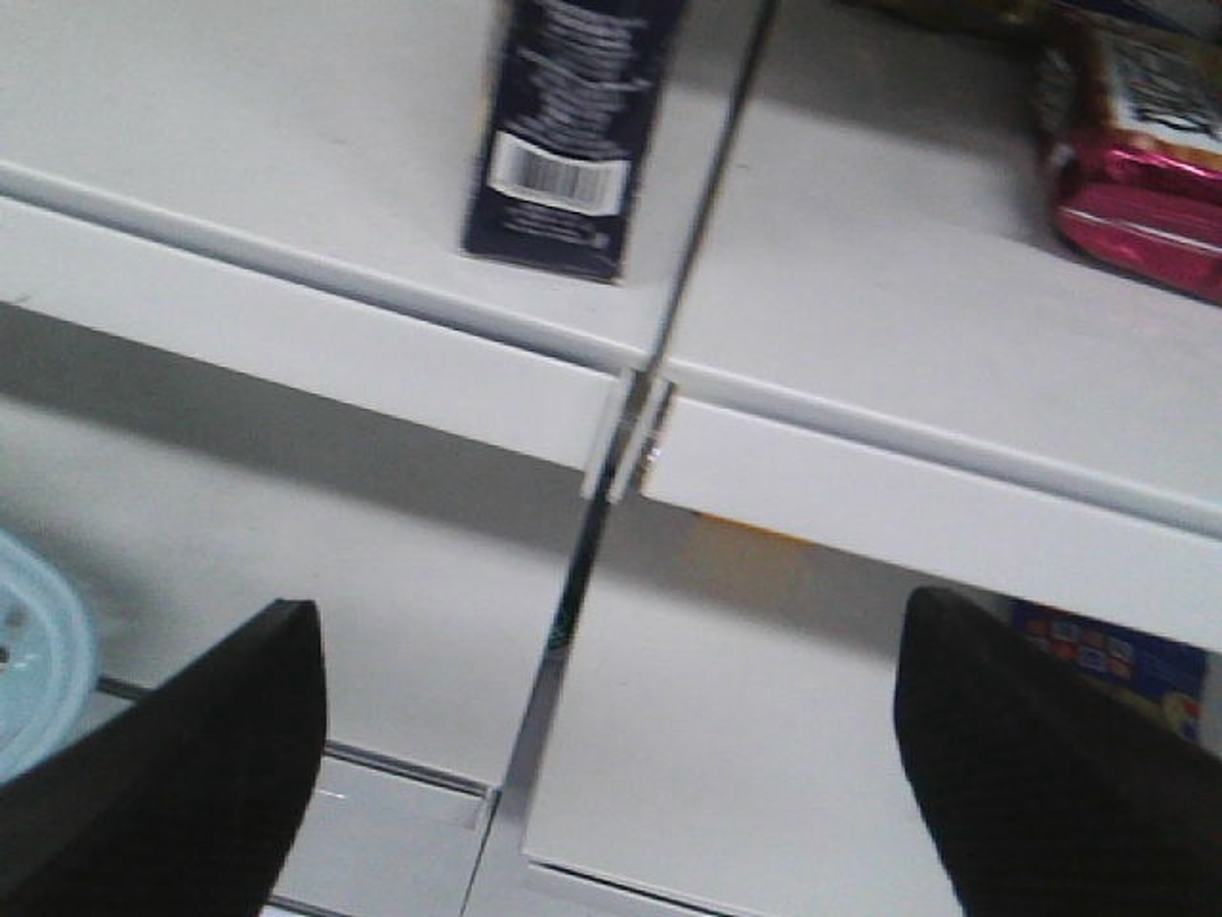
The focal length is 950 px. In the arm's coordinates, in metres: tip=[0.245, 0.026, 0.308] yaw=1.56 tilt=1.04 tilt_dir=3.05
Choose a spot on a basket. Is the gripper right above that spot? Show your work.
Basket: pixel (39, 652)
Going straight down, the gripper lands at: (564, 778)
Error right in the image ≈ -0.176 m
Error up in the image ≈ 0.107 m
Image right, in the arm's axes = (cos(yaw), sin(yaw)) = (cos(1.56), sin(1.56)) = (0.011, 1.000)
Image up, in the arm's axes = (-sin(yaw), cos(yaw)) = (-1.000, 0.011)
Move = error right · image right + error up · image up = -0.176 · (0.011, 1.000) + 0.107 · (-1.000, 0.011) = (-0.109, -0.175) m
Target = tip + move = (0.245, 0.026) + (-0.109, -0.175) = (0.136, -0.149) m
Distance to move = √((-0.109)² + (-0.175)²) = 0.206 m
Lined up (within 0.02 m)? 0.206 ≥ 0.02, so no
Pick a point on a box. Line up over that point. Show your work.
Box: pixel (564, 125)
Going straight down, the gripper lands at: (564, 778)
Error right in the image ≈ -0.009 m
Error up in the image ≈ 0.134 m
Image right, in the arm's axes = (cos(yaw), sin(yaw)) = (cos(1.56), sin(1.56)) = (0.011, 1.000)
Image up, in the arm's axes = (-sin(yaw), cos(yaw)) = (-1.000, 0.011)
Move = error right · image right + error up · image up = -0.009 · (0.011, 1.000) + 0.134 · (-1.000, 0.011) = (-0.134, -0.008) m
Target = tip + move = (0.245, 0.026) + (-0.134, -0.008) = (0.111, 0.018) m
Distance to move = √((-0.134)² + (-0.008)²) = 0.134 m
Lined up before the move (within 0.02 m)? 0.134 ≥ 0.02, so no
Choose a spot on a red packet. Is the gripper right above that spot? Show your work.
Red packet: pixel (1137, 155)
Going straight down, the gripper lands at: (564, 778)
Error right in the image ≈ 0.145 m
Error up in the image ≈ 0.167 m
Image right, in the arm's axes = (cos(yaw), sin(yaw)) = (cos(1.56), sin(1.56)) = (0.011, 1.000)
Image up, in the arm's axes = (-sin(yaw), cos(yaw)) = (-1.000, 0.011)
Move = error right · image right + error up · image up = 0.145 · (0.011, 1.000) + 0.167 · (-1.000, 0.011) = (-0.165, 0.147) m
Target = tip + move = (0.245, 0.026) + (-0.165, 0.147) = (0.080, 0.173) m
Distance to move = √((-0.165)² + 0.147²) = 0.221 m
Lined up (within 0.02 m)? 0.221 ≥ 0.02, so no
